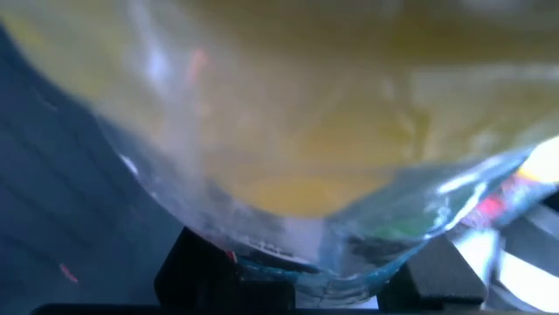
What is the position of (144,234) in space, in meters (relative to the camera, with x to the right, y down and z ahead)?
(-0.137, 0.072, 0.290)

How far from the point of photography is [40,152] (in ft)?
0.632

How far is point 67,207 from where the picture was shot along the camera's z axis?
22.8 cm

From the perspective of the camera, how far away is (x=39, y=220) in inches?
8.37

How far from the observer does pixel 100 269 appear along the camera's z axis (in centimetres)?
27.6

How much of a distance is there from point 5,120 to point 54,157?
0.127ft

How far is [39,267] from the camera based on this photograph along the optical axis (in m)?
0.229

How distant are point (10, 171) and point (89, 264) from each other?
4.83 inches

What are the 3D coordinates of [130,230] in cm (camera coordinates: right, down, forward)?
(-15.0, 6.8, 28.6)

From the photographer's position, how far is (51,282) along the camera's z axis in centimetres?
24.1

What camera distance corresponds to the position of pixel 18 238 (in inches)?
8.10

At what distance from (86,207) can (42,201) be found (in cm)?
3.5

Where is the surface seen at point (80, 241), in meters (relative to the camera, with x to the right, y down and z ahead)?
(-0.176, 0.070, 0.251)

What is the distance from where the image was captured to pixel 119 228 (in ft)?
0.910

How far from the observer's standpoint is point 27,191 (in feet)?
0.645
